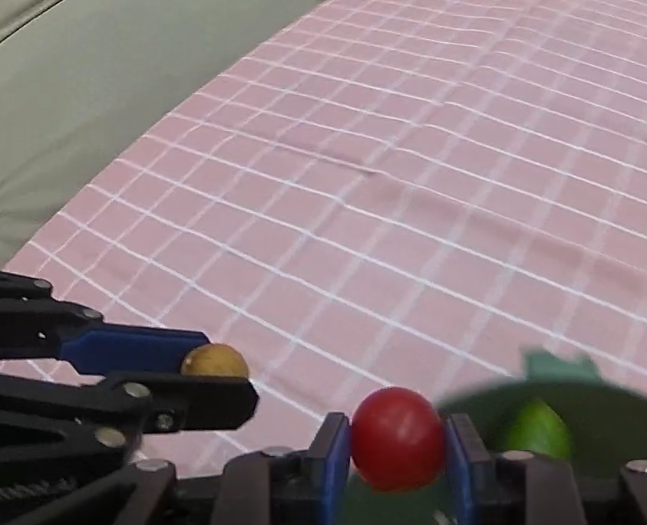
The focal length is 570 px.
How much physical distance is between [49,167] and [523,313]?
0.477 m

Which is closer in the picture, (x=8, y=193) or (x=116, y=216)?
(x=116, y=216)

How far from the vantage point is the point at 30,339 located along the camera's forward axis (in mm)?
168

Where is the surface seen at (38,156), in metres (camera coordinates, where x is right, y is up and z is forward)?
(-0.310, 0.115, 0.560)

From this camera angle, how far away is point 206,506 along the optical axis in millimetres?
88

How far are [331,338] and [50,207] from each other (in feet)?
1.071

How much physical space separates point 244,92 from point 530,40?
31.1 cm

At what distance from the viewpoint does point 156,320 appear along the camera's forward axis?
380mm

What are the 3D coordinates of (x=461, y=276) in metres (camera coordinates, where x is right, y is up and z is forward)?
(0.090, -0.009, 0.367)

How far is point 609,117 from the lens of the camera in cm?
46.1

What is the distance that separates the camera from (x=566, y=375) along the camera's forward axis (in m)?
0.221

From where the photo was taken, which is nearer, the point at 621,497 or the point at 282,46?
the point at 621,497

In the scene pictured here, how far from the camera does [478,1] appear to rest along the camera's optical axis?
0.652 meters

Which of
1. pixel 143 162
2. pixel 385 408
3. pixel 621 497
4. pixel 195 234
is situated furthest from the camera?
pixel 143 162

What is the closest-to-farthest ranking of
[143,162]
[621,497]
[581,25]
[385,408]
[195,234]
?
[621,497], [385,408], [195,234], [143,162], [581,25]

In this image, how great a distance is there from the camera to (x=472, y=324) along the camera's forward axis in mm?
342

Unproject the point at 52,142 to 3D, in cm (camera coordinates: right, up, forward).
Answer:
(-29.9, 13.1, 57.1)

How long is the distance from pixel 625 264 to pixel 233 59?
1.611ft

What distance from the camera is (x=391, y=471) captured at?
0.135m

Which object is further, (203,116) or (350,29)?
(350,29)

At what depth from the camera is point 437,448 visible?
5.38 inches

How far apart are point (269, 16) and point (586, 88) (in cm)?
42.8

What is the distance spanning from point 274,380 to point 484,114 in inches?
11.82
